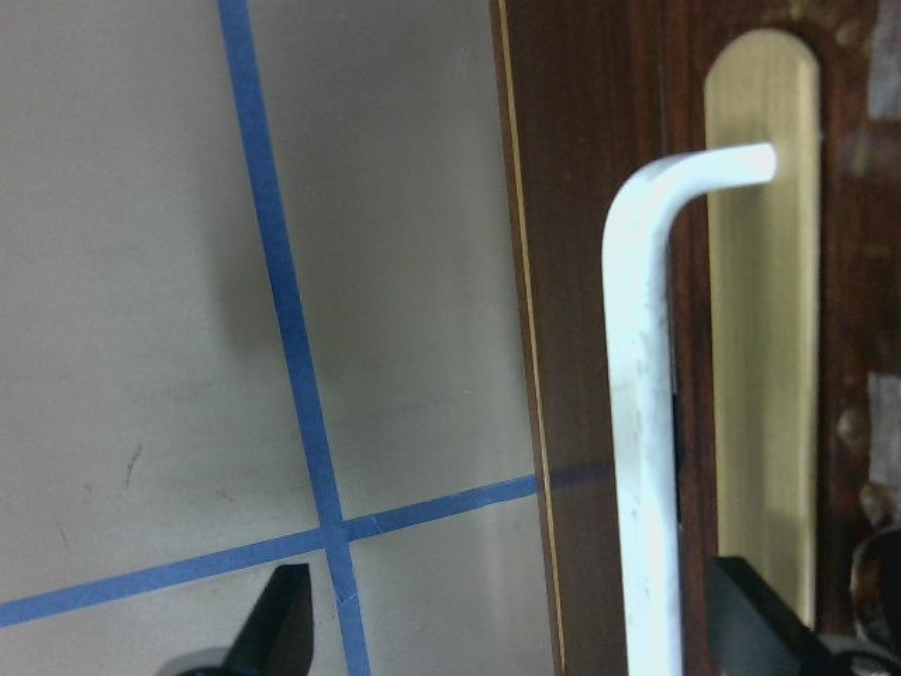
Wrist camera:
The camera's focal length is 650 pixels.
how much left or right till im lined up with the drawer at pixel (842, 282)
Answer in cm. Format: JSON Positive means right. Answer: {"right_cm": 5.7}
